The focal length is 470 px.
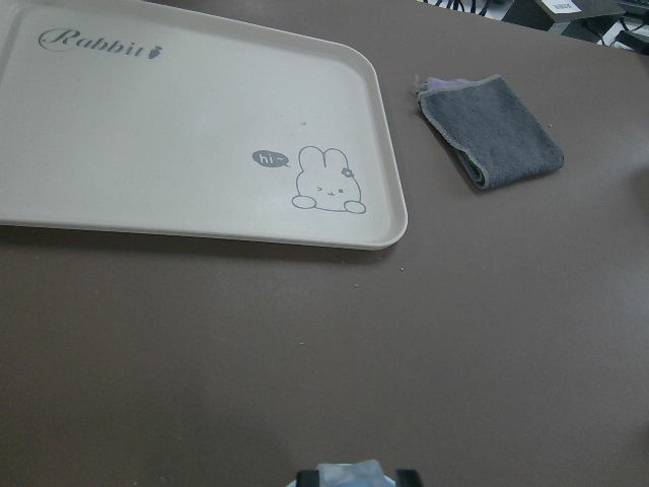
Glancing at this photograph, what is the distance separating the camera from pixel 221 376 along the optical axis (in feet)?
0.897

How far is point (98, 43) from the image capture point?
36.8 cm

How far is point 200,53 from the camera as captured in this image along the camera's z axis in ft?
1.302

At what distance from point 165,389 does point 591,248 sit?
1.261ft

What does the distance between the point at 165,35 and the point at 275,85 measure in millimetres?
99

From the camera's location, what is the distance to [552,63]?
23.06 inches

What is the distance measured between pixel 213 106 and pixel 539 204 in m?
0.306

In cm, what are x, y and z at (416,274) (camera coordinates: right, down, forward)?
(6.9, 2.1, 35.5)

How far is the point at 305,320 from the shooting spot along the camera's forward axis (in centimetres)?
30.8

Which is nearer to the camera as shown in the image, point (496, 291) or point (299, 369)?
point (299, 369)

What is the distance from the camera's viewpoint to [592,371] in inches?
14.25

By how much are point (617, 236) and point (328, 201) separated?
0.972ft

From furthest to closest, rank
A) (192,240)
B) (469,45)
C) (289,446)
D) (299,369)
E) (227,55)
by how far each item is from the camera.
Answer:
(469,45) → (227,55) → (192,240) → (299,369) → (289,446)

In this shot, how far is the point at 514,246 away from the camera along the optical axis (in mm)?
404

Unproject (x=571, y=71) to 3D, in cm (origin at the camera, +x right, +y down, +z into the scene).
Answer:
(31.0, -22.0, 59.1)

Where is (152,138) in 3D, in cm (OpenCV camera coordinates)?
(-12.4, -7.8, 33.9)

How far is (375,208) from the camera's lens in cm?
37.3

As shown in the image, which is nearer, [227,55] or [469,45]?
[227,55]

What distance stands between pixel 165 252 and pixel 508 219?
0.290 metres

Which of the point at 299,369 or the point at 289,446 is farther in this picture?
the point at 299,369

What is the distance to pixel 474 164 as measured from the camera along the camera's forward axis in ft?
1.384

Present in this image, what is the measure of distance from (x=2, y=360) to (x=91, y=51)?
241 mm

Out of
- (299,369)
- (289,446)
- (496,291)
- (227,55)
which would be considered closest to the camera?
(289,446)
